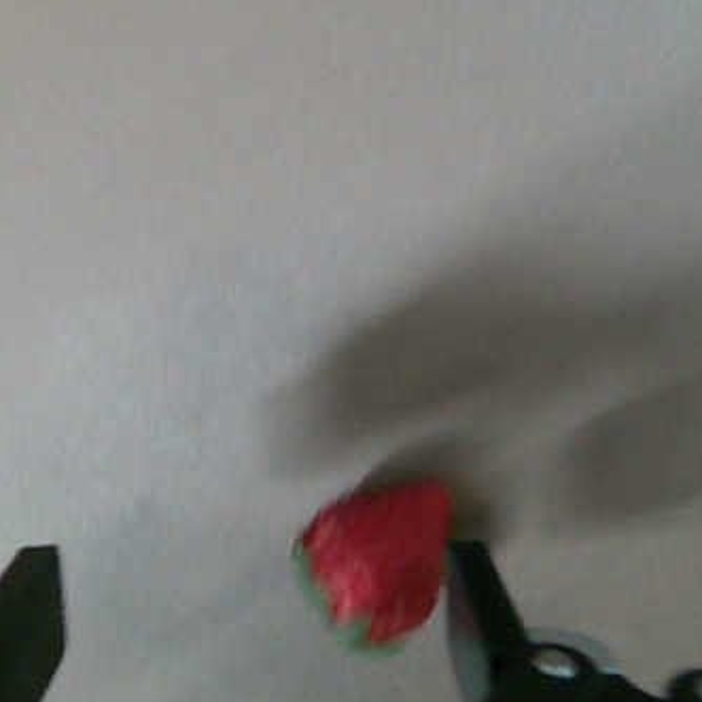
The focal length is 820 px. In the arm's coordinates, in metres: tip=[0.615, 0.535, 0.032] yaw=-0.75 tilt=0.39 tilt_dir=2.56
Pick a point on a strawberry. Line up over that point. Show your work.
Strawberry: at (372, 552)
Spot straight below the gripper: (307, 507)
Gap right in the picture ≈ 0.023 m
Gap up in the picture ≈ 0.005 m (measured parallel to the ground, though from here the point appears below the landing spot)
Picture right, in the arm's axes = (cos(yaw), sin(yaw)) = (cos(-0.75), sin(-0.75)) = (0.732, -0.682)
Picture up, in the arm's axes = (-sin(yaw), cos(yaw)) = (0.682, 0.732)
Move = gap right * picture right + gap up * picture up = 0.023 * (0.732, -0.682) + 0.005 * (0.682, 0.732) = (0.020, -0.012) m
Goal = tip + move = (0.615, 0.535) + (0.020, -0.012) = (0.635, 0.523) m
Length of the move = sqrt(0.020^2 + (-0.012)^2) = 0.023 m
Lined up already (within 0.02 m)? 0.023 >= 0.02, so no
